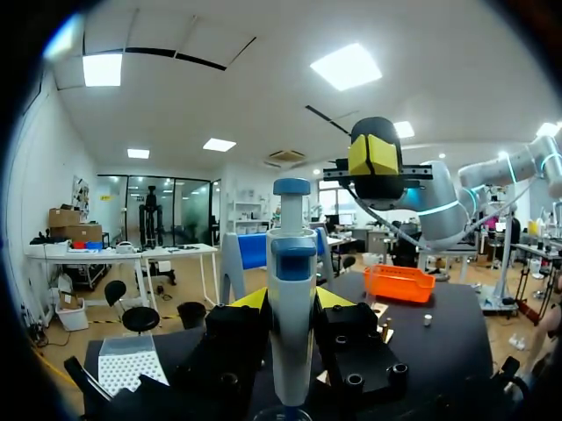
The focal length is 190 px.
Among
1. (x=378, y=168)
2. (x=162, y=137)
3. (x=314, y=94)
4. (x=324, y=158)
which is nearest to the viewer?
(x=378, y=168)

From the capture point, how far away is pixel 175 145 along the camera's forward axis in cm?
325.2

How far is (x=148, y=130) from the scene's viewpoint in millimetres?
2370

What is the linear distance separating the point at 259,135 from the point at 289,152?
3.480ft

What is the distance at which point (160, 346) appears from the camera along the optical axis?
0.275 meters

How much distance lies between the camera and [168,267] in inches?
97.57

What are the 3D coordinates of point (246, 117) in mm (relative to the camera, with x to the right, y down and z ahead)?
(-704, -1629, 2606)

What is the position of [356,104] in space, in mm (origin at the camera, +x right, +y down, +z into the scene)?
(938, -1626, 2151)

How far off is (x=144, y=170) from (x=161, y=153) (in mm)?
1389

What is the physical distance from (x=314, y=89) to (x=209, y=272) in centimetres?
350.0

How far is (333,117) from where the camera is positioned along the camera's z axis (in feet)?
8.503

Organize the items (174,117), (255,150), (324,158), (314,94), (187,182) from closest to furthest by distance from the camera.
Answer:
(314,94) → (174,117) → (255,150) → (324,158) → (187,182)

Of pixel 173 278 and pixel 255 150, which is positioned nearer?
pixel 173 278

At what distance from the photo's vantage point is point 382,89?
1689 millimetres

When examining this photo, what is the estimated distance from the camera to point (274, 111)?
2.468 meters

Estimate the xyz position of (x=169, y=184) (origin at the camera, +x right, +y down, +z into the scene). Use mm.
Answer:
(-3755, -1090, 4824)

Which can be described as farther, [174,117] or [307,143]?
[307,143]

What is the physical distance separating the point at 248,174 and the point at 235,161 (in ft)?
1.861

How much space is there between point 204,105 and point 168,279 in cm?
282.6

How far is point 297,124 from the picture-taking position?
2881 mm

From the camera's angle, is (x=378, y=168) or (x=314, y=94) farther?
(x=314, y=94)

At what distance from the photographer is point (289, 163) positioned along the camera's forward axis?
16.509ft

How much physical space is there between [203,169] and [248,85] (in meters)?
4.256
